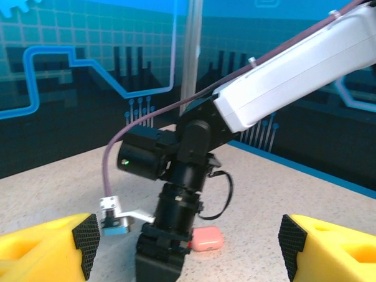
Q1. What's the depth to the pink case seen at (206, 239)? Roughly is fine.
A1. 42 cm

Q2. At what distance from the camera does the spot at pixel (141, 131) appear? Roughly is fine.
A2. 33 cm

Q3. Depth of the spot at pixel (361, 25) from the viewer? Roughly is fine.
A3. 23 cm

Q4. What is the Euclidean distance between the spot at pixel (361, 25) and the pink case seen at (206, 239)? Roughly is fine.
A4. 36 cm

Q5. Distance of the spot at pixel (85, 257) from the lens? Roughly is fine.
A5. 8 cm

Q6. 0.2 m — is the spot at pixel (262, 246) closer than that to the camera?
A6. No

